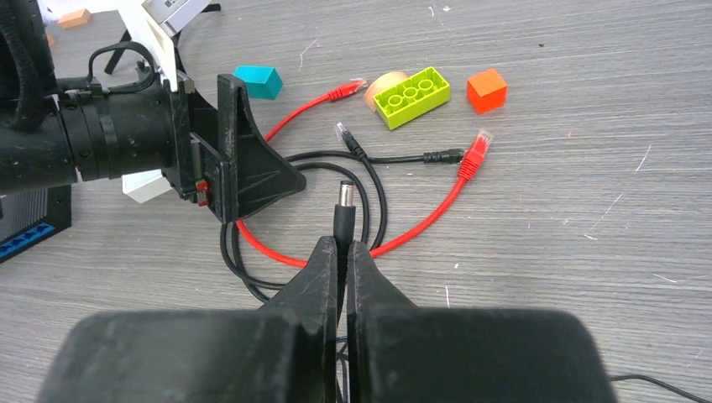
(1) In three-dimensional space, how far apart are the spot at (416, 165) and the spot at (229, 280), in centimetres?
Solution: Roughly 19.0 cm in a straight line.
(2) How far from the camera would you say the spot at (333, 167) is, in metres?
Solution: Roughly 0.337 m from the viewpoint.
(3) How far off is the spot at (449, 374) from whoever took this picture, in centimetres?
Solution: Roughly 3.1 cm.
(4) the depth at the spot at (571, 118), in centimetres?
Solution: It's roughly 30.5 cm from the lens.
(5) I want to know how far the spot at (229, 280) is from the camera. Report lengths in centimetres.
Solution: Roughly 31.2 cm.
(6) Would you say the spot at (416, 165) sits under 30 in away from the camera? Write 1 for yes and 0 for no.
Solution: 1
